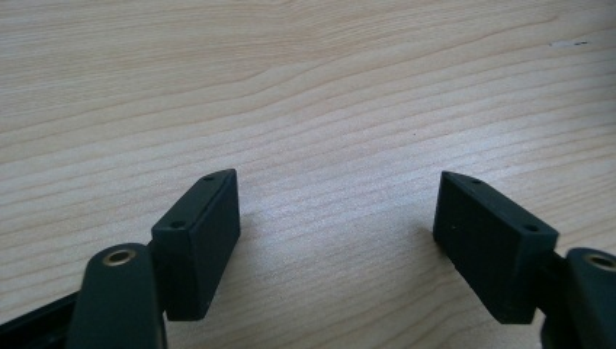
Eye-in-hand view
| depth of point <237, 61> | 15.0 centimetres |
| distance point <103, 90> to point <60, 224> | 6.3 centimetres |
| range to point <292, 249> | 10.7 centimetres |
